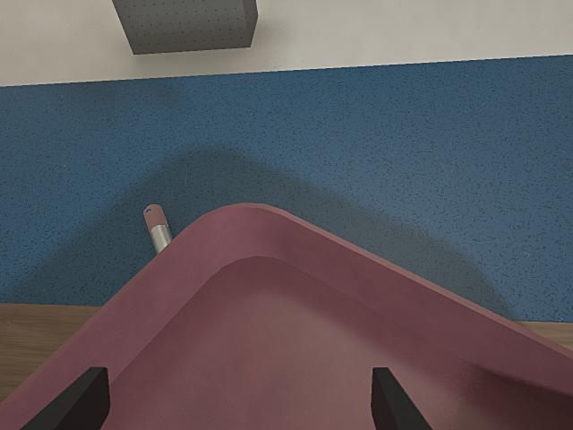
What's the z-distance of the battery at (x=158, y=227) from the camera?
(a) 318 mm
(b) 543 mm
a
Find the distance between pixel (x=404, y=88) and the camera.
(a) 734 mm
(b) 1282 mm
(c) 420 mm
c
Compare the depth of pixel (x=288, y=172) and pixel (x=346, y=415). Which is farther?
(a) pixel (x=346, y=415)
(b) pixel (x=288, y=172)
b
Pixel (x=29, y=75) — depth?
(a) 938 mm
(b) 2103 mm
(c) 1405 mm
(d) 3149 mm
b
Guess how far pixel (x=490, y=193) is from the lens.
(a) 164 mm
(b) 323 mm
b
